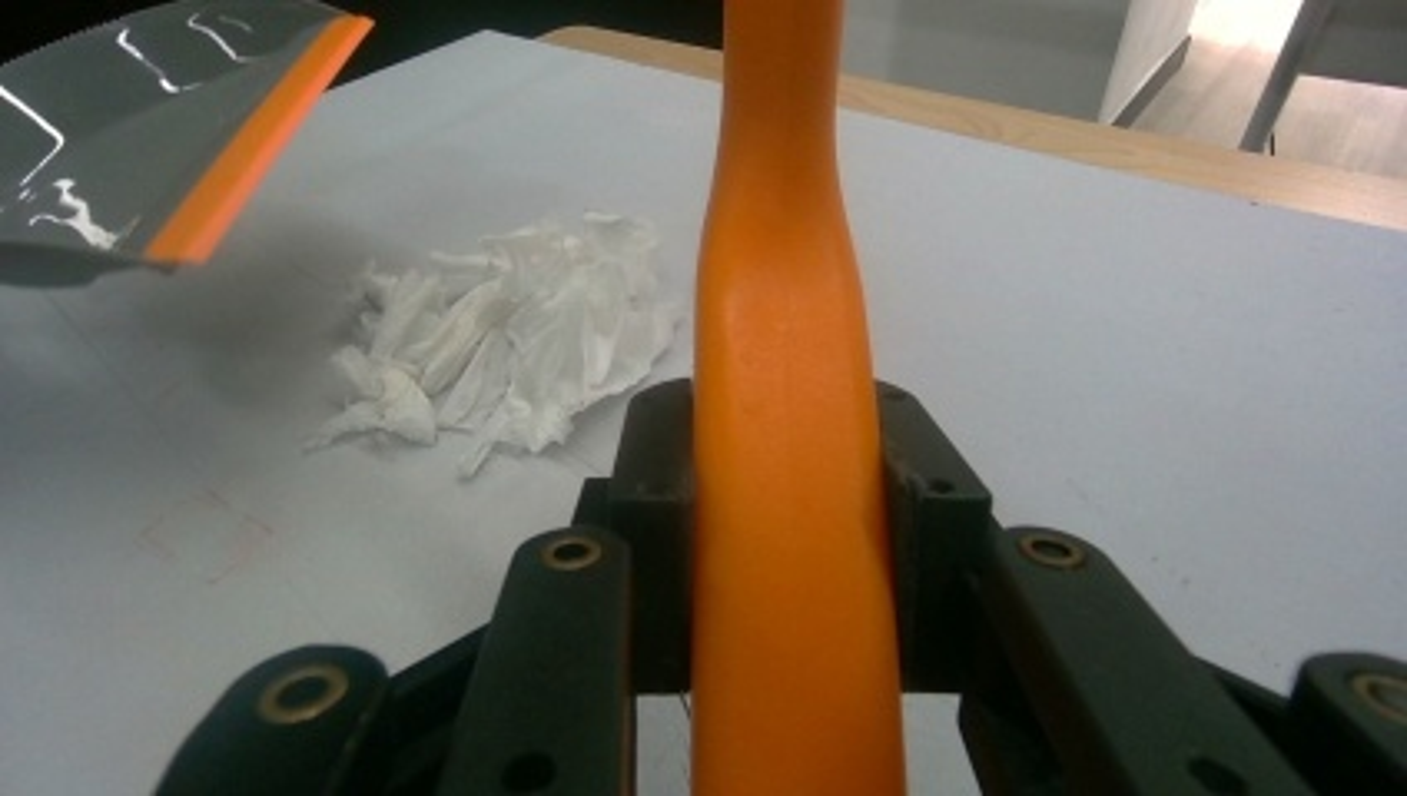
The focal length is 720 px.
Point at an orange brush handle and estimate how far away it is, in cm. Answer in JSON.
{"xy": [798, 734], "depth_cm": 7.1}
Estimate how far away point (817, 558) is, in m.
0.08
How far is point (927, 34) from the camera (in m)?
1.68
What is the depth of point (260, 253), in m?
0.38
